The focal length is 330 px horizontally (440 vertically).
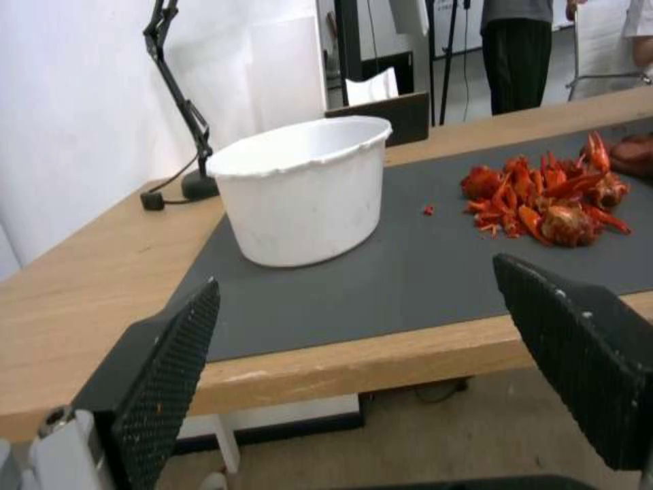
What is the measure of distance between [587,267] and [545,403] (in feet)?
3.484

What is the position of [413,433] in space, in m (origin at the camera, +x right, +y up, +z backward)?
(0.276, -0.459, -1.095)

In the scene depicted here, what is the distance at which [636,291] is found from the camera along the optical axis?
27.1 cm

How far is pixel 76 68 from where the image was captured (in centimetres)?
84.4

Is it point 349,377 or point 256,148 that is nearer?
point 349,377

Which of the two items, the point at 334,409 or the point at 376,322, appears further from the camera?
the point at 334,409

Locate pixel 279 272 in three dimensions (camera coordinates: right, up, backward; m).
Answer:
(-0.057, -0.022, -0.389)

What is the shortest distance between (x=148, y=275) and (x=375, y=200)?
11.91 inches

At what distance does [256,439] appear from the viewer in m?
1.117

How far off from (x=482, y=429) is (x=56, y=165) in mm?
1426

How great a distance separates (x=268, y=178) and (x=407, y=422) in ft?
3.249

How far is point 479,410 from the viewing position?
1.145 m

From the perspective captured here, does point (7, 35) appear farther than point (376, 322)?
Yes

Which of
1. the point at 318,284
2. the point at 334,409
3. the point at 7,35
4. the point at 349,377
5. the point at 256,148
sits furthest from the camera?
the point at 334,409

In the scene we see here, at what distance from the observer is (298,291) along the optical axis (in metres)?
0.355

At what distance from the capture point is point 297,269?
1.272 ft

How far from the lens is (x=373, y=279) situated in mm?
352

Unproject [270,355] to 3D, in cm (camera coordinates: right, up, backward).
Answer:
(-5.1, -7.1, -29.1)

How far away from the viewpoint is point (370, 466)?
102.5 cm

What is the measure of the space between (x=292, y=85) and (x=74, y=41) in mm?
555

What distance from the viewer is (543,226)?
0.345 meters

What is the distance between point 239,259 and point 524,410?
3.705 feet

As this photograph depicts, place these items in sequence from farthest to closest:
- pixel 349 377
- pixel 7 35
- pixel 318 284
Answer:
pixel 7 35 > pixel 318 284 > pixel 349 377
